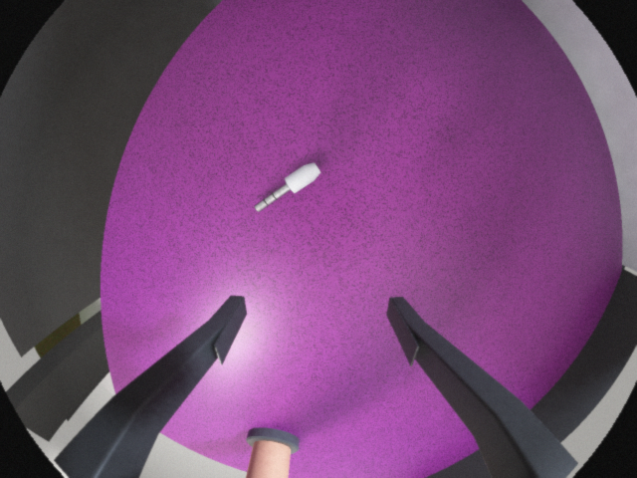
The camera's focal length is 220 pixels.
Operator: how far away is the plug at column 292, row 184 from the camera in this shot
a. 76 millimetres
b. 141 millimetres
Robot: b.
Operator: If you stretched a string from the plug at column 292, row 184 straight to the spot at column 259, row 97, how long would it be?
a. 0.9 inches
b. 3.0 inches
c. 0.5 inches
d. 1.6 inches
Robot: b.
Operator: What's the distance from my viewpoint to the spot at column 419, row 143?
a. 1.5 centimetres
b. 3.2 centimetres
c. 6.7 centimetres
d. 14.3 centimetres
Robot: d.
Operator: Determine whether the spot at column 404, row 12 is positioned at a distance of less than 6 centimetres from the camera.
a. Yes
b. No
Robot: b.
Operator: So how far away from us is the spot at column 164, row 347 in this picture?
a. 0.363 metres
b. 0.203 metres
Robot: b.
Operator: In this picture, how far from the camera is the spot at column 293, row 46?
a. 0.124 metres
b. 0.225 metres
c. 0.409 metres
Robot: a.
